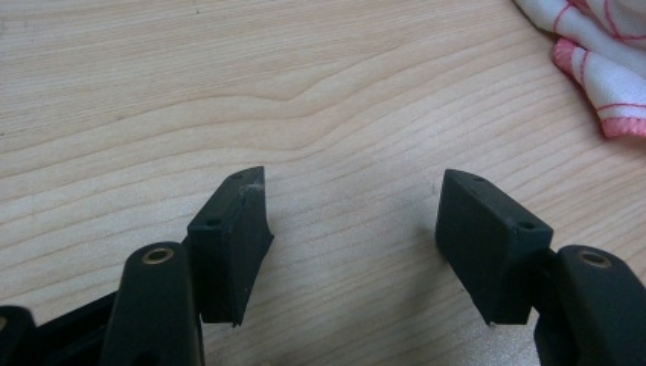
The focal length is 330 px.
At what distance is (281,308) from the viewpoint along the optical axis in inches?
3.78

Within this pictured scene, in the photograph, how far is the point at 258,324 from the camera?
94 millimetres

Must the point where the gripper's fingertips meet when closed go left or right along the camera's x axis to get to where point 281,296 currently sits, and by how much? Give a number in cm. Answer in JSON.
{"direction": "left", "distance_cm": 2.2}

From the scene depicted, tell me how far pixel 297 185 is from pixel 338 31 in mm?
85

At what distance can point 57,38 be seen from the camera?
6.00 inches

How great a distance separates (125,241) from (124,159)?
0.108 ft

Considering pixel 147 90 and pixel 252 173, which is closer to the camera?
pixel 252 173

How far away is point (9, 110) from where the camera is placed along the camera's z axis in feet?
0.43

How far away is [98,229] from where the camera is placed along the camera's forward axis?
0.353 ft

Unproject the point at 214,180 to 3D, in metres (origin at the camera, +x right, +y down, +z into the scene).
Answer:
(-0.039, -0.001, 0.117)

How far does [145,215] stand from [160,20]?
10.4 cm

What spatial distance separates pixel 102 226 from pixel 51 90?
0.07 meters

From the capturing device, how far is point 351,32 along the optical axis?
156 millimetres

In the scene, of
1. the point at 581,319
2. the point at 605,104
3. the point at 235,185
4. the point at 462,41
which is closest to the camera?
the point at 581,319

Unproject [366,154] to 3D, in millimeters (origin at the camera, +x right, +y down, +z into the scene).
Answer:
(16, -11, 123)

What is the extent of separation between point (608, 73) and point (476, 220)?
113 millimetres

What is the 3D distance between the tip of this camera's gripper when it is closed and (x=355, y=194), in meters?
0.004

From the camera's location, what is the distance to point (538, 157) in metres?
0.12

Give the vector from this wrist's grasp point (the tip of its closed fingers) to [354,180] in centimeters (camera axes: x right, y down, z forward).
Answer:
(0.1, -0.8, 0.4)

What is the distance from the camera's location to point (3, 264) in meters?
0.10

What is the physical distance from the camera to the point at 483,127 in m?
0.13

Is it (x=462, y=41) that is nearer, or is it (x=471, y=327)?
(x=471, y=327)

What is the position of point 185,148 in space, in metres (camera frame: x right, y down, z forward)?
(-0.052, -0.013, 0.123)

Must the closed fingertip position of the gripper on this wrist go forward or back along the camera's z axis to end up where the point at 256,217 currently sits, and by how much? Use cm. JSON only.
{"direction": "back", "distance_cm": 3.1}

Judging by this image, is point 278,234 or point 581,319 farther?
point 278,234

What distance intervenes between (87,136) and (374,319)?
12.3 cm

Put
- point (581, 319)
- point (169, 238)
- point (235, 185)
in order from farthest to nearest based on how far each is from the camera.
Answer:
point (169, 238), point (235, 185), point (581, 319)
